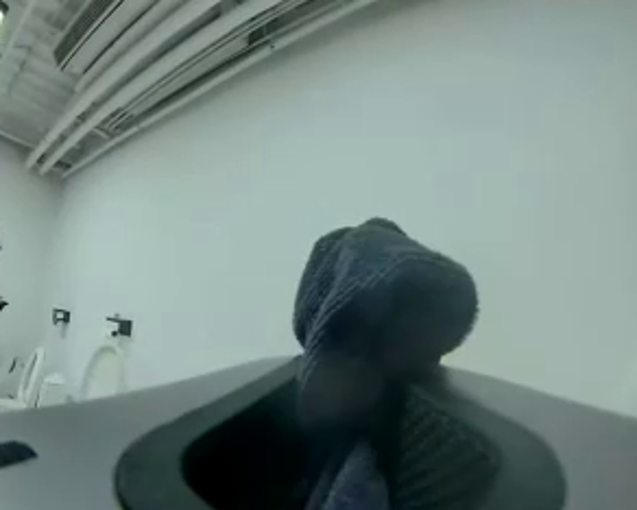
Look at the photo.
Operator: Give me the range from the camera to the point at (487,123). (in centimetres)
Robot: I'd say 93.4 cm.
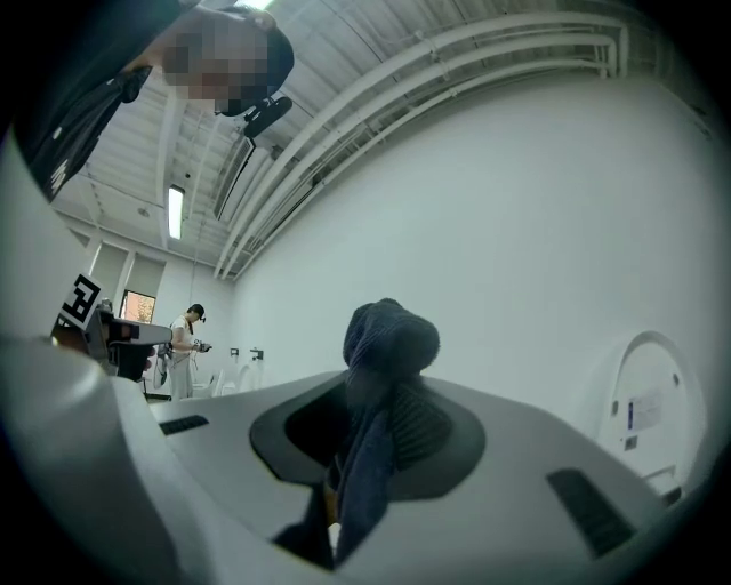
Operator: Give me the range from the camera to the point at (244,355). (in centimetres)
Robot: I'd say 191.7 cm.
